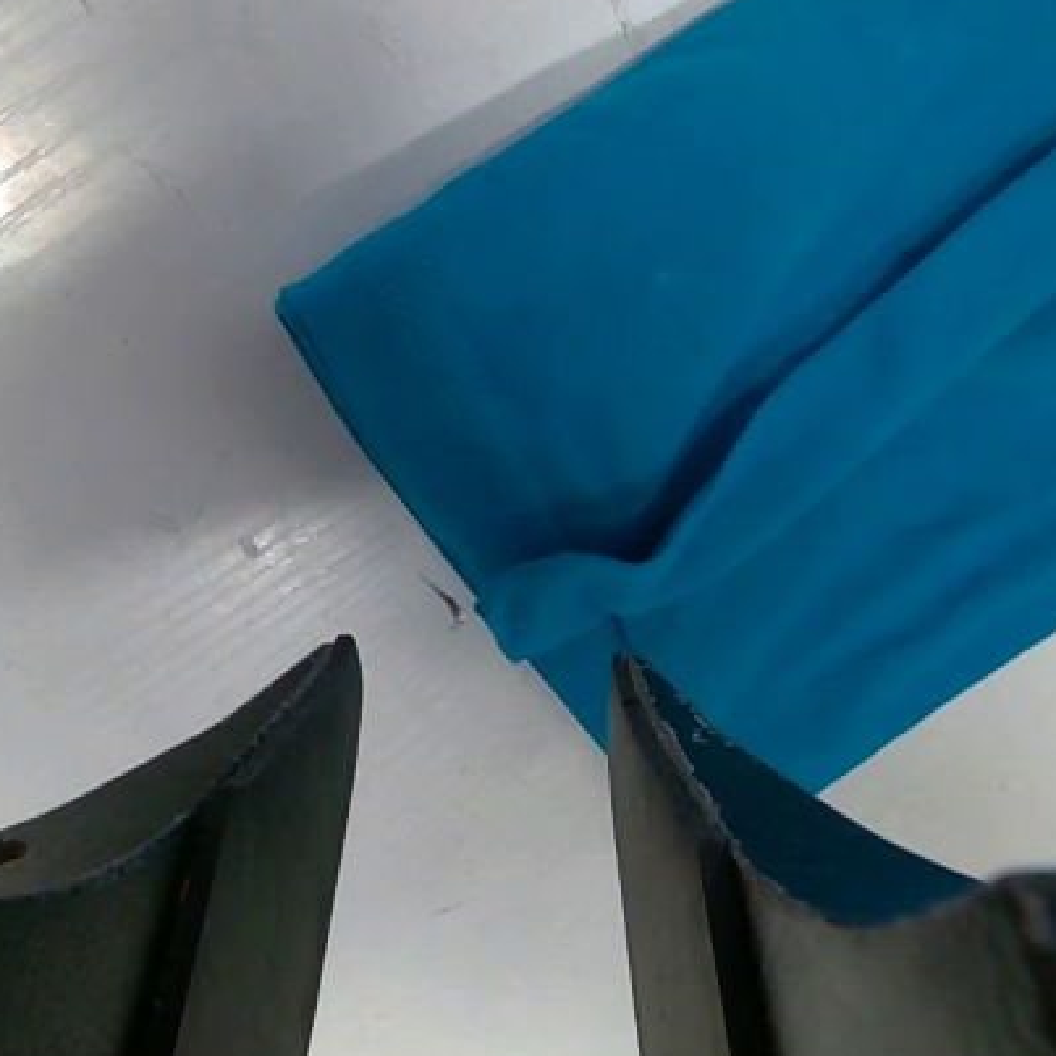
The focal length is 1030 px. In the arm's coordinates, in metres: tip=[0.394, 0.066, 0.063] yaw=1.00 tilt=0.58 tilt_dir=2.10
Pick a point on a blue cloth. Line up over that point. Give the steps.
Blue cloth: pixel (931, 289)
Spot straight below the gripper: (416, 547)
Offset right in the image: about 0.097 m
Offset up in the image: about 0.048 m
Image right, in the arm's axes = (cos(yaw), sin(yaw)) = (cos(1.00), sin(1.00)) = (0.540, 0.841)
Image up, in the arm's axes = (-sin(yaw), cos(yaw)) = (-0.841, 0.540)
Move = offset right * image right + offset up * image up = 0.097 * (0.540, 0.841) + 0.048 * (-0.841, 0.540) = (0.012, 0.107) m
New position = tip + move = (0.394, 0.066) + (0.012, 0.107) = (0.406, 0.173) m
Length of the move = sqrt(0.012^2 + 0.107^2) = 0.108 m
Lined up before the move (within 0.02 m)? 0.108 >= 0.02, so no
